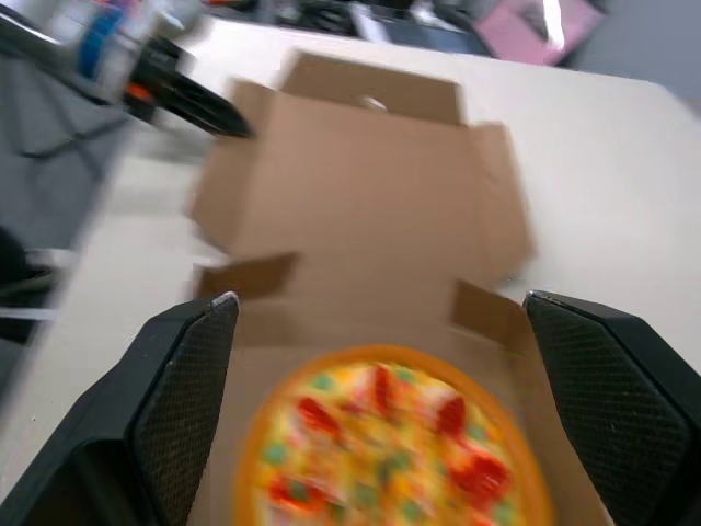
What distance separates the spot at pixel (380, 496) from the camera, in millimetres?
Somewhere near 217 mm.
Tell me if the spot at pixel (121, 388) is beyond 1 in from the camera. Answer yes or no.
Yes
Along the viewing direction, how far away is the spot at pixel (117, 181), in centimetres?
Looks like 37 cm.
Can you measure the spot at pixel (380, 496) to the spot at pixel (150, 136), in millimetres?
My estimate is 377 mm.
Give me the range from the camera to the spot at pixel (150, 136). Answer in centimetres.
I'd say 42 cm.
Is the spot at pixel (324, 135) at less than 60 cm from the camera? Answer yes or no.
Yes
